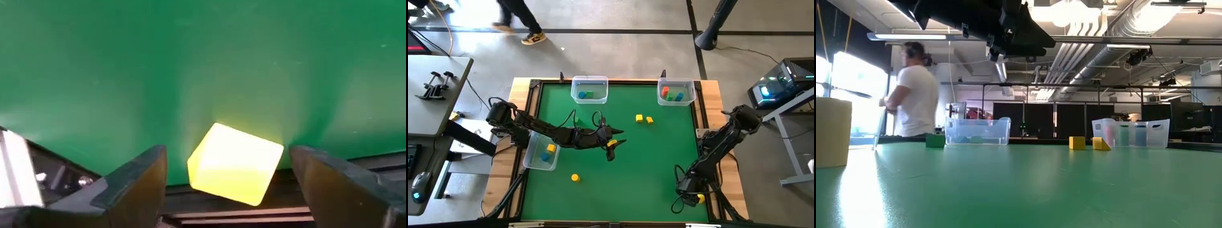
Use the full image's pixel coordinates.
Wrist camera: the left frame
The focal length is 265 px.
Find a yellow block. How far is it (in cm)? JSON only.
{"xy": [235, 164], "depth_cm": 10.1}
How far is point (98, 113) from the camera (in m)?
0.110
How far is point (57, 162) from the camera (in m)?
0.167
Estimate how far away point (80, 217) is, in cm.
4.8
